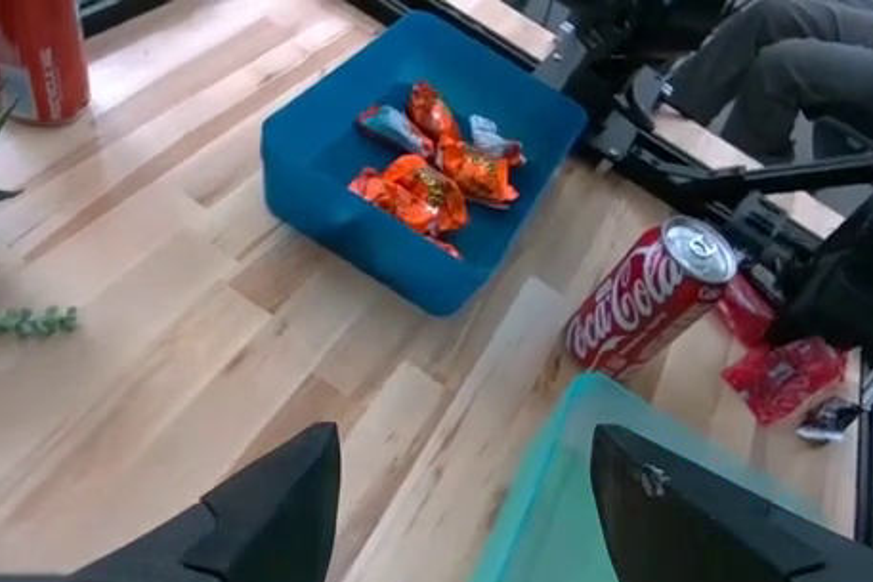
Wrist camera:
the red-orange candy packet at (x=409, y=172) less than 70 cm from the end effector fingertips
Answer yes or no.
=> yes
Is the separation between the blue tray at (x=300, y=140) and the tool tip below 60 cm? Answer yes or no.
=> yes
